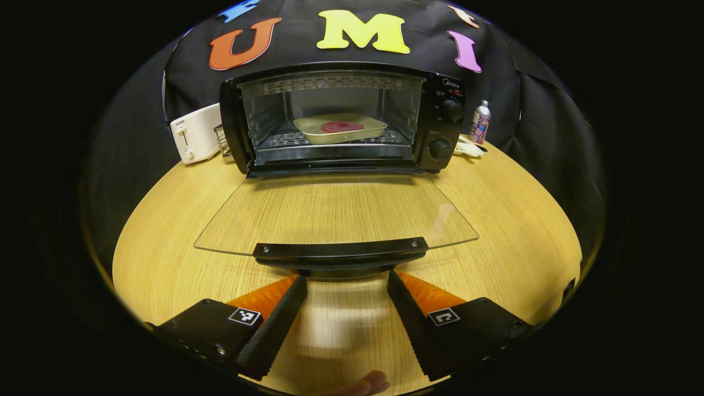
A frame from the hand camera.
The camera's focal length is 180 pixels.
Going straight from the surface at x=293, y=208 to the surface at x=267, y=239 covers 2.2 in.
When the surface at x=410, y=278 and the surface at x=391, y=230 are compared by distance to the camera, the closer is the surface at x=410, y=278.
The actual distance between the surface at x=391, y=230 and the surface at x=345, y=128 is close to 7.4 in.
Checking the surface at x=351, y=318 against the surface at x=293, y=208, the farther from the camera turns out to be the surface at x=293, y=208.
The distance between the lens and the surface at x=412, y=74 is 6.0 in.
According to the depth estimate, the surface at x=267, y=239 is 6.7 in from the camera.
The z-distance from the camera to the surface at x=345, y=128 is 10.1 in.
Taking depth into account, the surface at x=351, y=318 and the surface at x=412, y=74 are 11.7 in apart.
